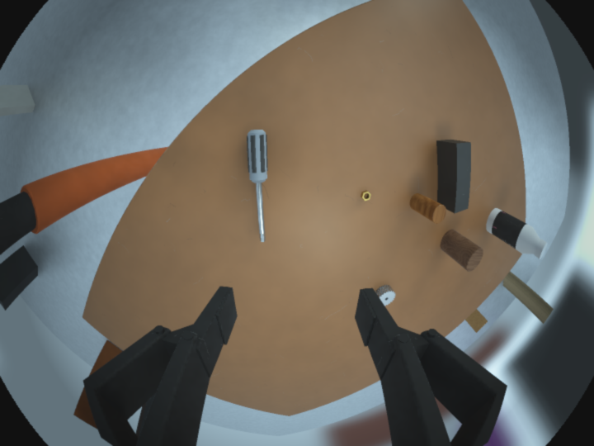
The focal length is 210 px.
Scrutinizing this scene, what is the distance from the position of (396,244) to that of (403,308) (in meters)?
0.15

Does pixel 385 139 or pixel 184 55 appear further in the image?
pixel 184 55

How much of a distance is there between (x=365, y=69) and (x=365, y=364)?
0.54 metres

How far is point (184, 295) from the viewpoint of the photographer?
9.67 inches

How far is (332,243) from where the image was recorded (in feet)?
0.79

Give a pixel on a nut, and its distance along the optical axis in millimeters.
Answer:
[368, 195], 220 millimeters

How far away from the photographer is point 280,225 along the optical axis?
224mm

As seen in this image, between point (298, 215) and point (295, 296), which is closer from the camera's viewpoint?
point (298, 215)

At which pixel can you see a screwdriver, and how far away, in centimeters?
(258,170), 18.1 centimeters

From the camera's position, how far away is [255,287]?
25.2 cm

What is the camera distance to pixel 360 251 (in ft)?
0.82

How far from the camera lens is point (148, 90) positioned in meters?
0.67

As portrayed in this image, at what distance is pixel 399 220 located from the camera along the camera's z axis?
0.24 m

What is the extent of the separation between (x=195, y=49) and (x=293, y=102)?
37.03 inches

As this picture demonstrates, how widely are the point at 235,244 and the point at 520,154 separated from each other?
0.55 meters

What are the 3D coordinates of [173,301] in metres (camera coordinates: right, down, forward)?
(-0.177, 0.112, 0.248)

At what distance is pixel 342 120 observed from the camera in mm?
187

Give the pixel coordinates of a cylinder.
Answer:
(428, 208)

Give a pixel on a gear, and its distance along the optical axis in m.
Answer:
(385, 294), 0.270 m

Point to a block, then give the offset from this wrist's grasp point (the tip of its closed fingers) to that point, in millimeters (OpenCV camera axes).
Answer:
(454,174), offset (186, -104, 79)

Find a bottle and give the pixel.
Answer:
[516,233]

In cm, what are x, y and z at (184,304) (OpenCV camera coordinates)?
(-16.1, 11.7, 25.2)

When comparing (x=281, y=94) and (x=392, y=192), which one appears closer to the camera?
(x=281, y=94)
